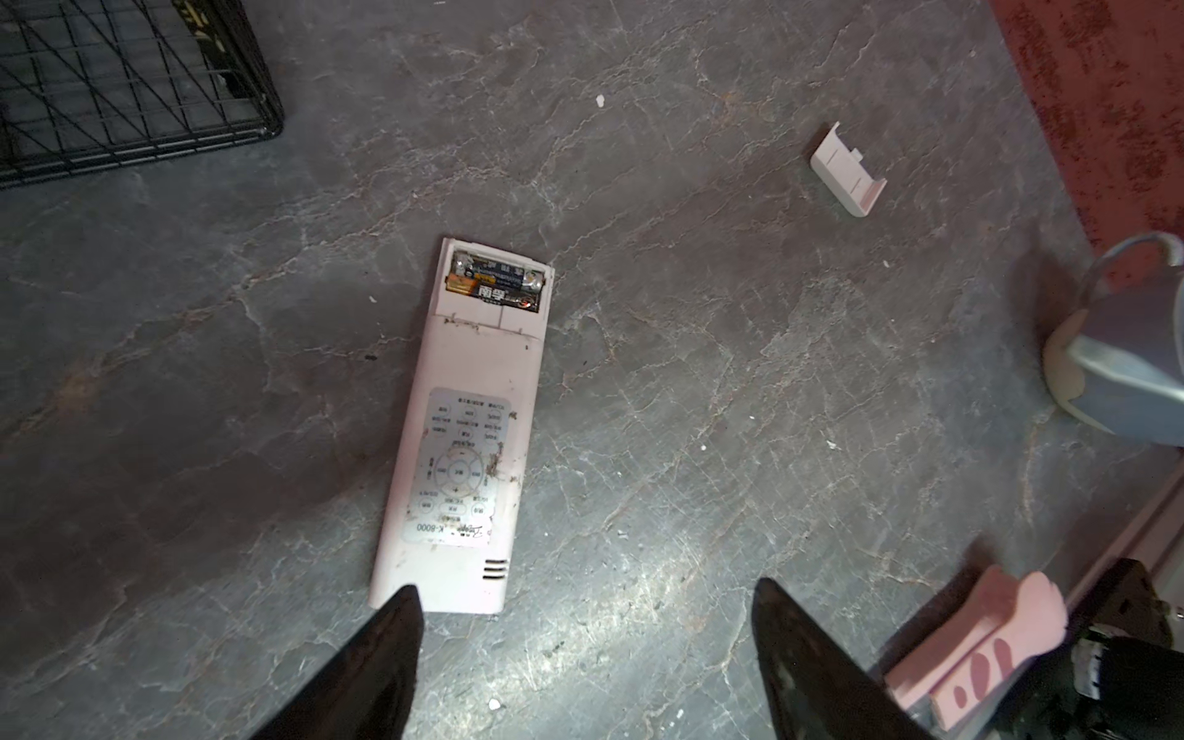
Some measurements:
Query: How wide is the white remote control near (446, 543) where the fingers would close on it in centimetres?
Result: 5.4 cm
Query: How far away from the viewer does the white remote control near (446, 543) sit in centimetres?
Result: 17.6 cm
